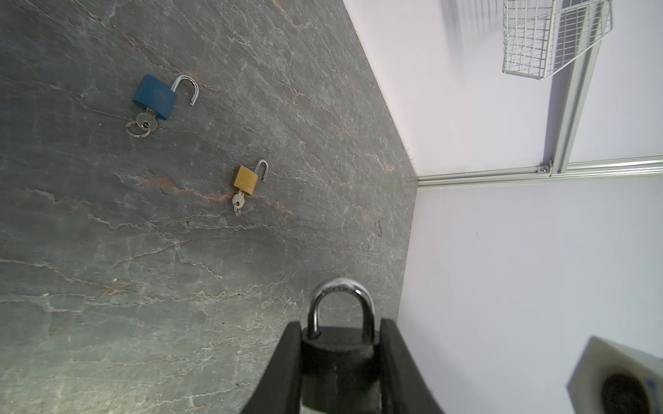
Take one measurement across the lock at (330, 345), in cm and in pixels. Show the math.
Physical span ≈ 2.6 cm
Edge pixels: (301, 345), (376, 345)
Span in the image = 376 - 301 = 75 px
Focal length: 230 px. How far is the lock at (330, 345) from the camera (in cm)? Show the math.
Distance from the camera = focal length · physical span / span in the image = 230 · 2.6 / 75 = 8.0 cm
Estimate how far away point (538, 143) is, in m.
0.645
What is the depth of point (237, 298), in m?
0.265
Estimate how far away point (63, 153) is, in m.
0.162
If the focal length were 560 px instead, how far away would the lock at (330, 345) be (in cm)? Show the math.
Distance from the camera = focal length · physical span / span in the image = 560 · 2.6 / 75 = 19.4 cm
